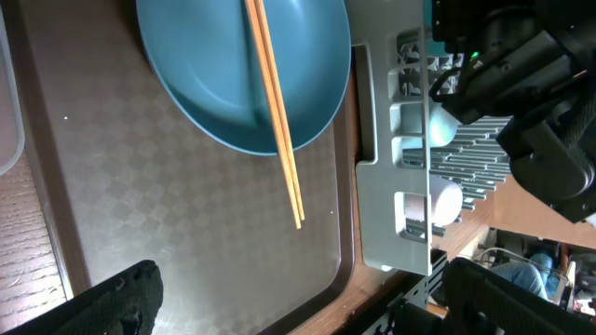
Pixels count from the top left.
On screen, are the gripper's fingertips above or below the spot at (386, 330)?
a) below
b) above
b) above
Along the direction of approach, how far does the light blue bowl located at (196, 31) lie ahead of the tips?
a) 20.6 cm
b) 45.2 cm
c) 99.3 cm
a) 20.6 cm
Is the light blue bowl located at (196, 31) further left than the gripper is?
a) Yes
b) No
a) Yes
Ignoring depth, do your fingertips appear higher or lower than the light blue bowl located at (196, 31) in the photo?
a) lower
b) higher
a) lower
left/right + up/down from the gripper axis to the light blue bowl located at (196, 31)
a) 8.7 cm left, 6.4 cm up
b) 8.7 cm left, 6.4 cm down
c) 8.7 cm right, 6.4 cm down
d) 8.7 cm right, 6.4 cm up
a) 8.7 cm left, 6.4 cm up
